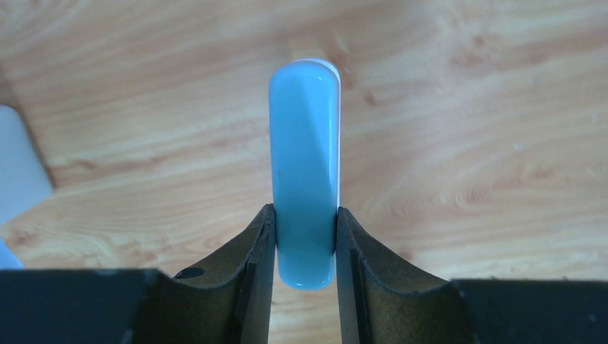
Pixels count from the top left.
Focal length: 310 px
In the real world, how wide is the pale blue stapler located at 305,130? 2.8 centimetres.
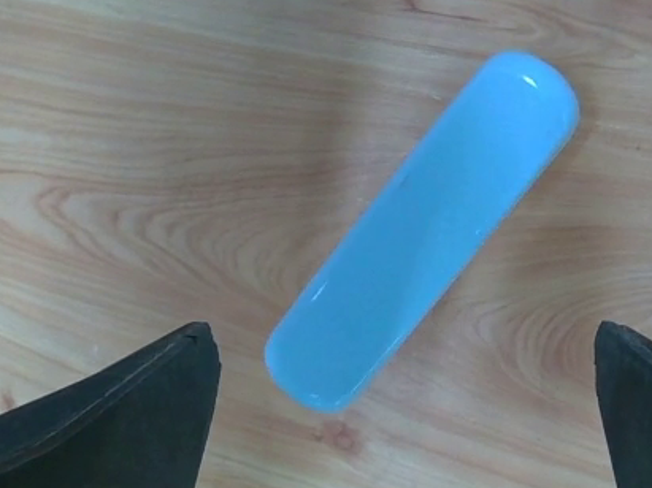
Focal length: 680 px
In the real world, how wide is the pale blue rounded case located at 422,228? 2.7 centimetres.
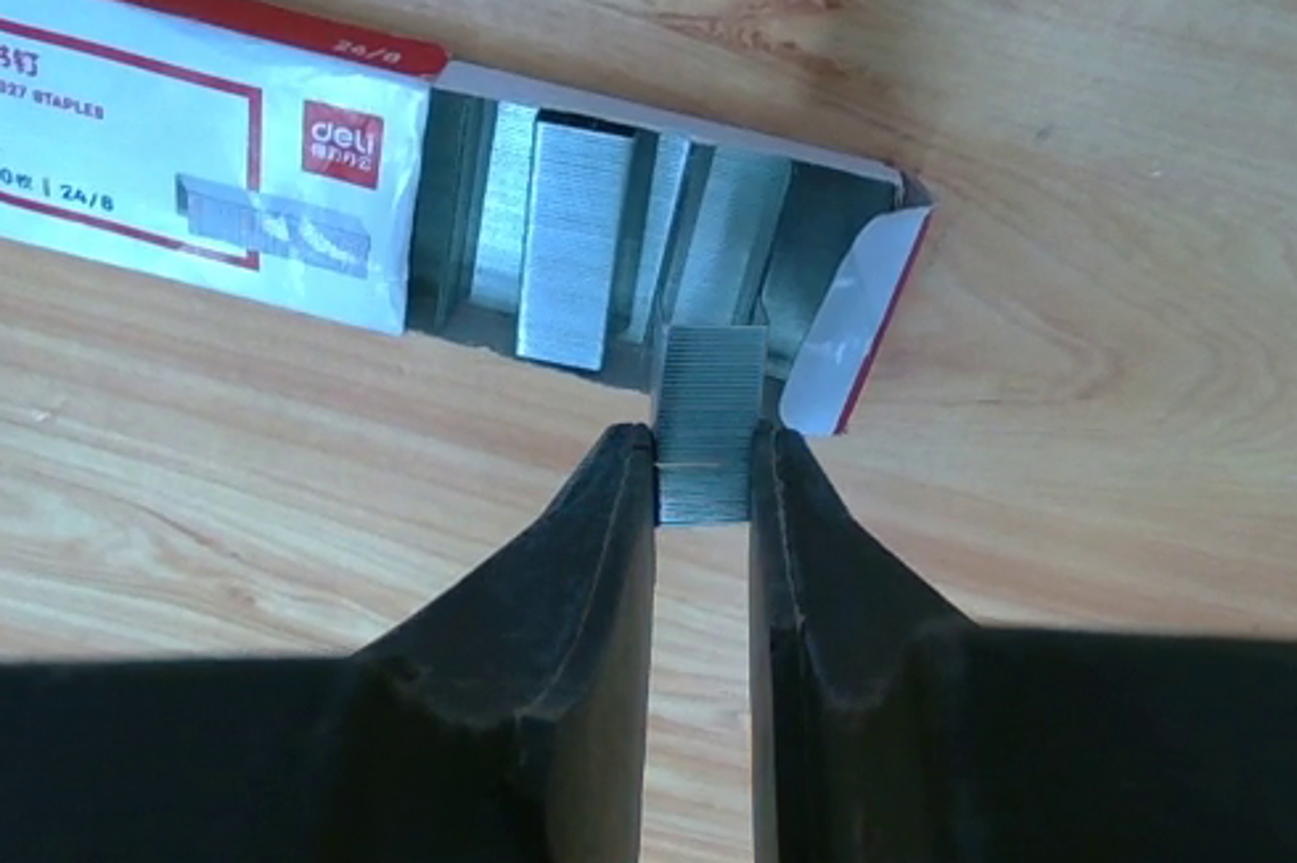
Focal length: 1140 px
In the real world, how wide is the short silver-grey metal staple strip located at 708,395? 1.2 centimetres.
